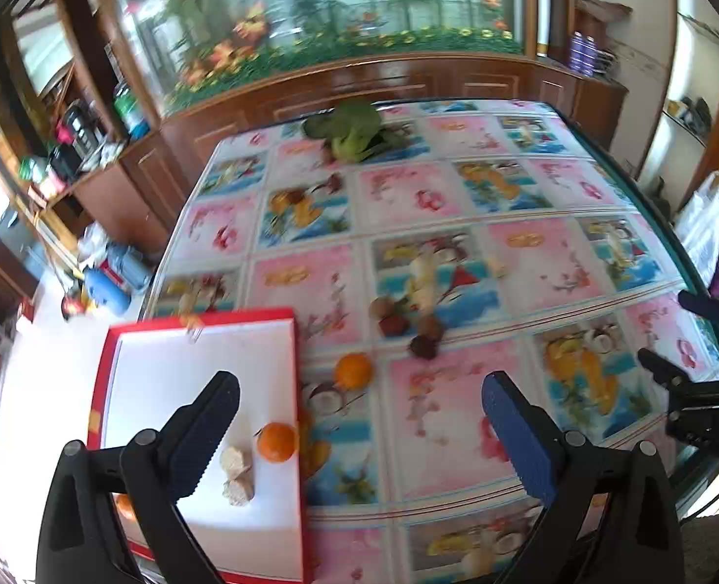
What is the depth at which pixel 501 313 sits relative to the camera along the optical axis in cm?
27.6

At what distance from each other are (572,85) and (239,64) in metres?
1.484

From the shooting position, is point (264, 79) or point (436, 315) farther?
point (264, 79)

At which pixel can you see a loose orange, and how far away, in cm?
(353, 371), 24.2 cm

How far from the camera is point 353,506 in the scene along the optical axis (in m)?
0.198

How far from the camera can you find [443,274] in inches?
12.23

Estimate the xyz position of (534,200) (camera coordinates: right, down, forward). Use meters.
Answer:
(0.245, -0.127, 0.356)

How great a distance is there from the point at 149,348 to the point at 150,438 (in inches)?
11.76

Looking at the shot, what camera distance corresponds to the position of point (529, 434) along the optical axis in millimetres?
70

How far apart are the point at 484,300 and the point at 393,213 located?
0.528 feet

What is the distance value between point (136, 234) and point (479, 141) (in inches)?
64.95

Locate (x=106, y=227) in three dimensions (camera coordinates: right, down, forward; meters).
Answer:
(-1.395, -0.353, 1.195)

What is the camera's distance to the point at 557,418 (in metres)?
0.207

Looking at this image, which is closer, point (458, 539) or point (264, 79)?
point (458, 539)

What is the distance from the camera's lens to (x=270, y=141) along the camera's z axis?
53.9 cm

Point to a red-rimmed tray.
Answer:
(202, 482)

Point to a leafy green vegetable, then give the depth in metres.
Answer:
(351, 133), 0.410 metres

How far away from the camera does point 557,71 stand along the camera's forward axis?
87.0 cm

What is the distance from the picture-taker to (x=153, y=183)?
113.8 centimetres

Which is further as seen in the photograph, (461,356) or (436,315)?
(436,315)

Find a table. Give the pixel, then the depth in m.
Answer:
[534,270], 0.296 m
